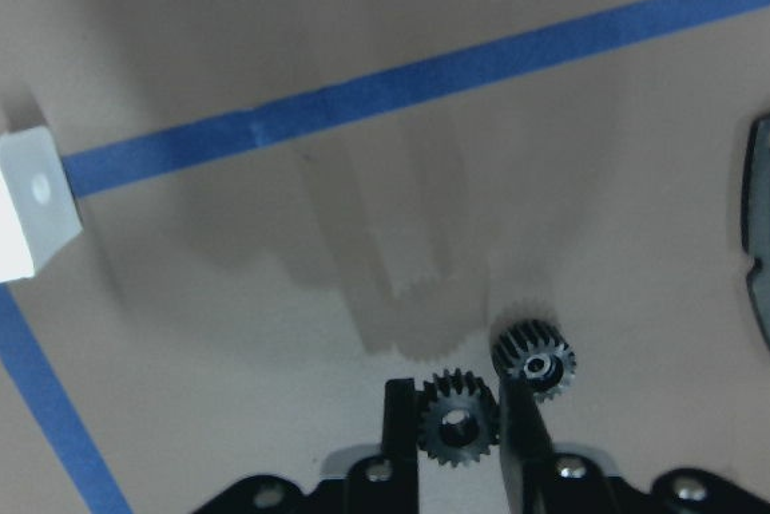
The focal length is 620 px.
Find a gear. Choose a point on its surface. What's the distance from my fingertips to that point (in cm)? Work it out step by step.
Where the fingertips would meet: pixel (456, 417), depth ≈ 16.0 cm
Gear: pixel (456, 426), depth ≈ 16.0 cm
Forward = object depth - fingertip depth = 16.0 - 16.0 = 0.0 cm
Right of the fingertips ≈ 0.0 cm
Down from the fingertips ≈ 0.2 cm
Straight-line distance = √(forward² + right² + down²) = √(0.0² + 0.0² + 0.2²) = 0.2 cm
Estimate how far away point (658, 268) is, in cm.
18.2
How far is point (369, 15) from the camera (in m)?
0.142
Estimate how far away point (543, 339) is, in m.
0.173
